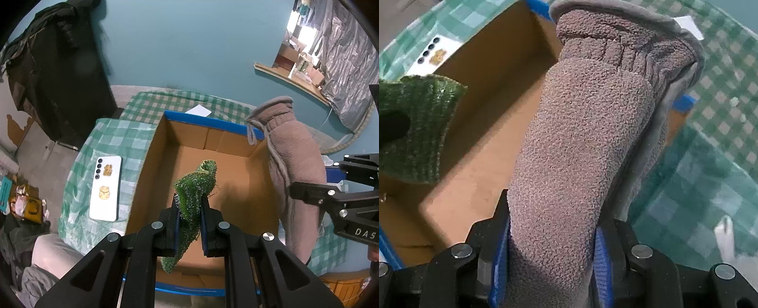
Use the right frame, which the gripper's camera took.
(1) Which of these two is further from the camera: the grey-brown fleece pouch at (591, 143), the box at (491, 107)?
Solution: The box
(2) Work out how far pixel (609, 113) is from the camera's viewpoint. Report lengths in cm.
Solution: 11.1cm
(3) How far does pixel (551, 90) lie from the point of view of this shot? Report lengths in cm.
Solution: 11.7cm
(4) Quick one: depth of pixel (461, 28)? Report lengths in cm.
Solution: 44.6cm
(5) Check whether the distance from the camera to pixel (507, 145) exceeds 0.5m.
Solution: No
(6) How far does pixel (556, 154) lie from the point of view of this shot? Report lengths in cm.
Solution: 10.9cm
